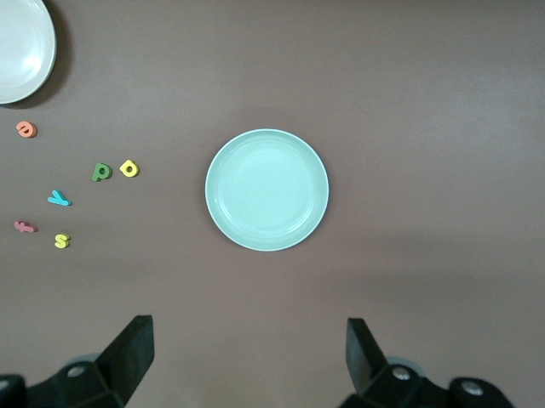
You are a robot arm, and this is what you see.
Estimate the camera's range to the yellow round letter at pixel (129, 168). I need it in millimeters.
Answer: Roughly 552 mm
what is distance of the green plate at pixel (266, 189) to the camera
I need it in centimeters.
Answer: Roughly 55 cm
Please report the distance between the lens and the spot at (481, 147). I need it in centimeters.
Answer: Roughly 54 cm
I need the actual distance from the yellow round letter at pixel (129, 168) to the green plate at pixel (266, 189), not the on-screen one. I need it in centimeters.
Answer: Roughly 23 cm
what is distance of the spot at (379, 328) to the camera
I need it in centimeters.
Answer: Roughly 59 cm
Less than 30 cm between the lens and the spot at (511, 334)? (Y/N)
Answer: N
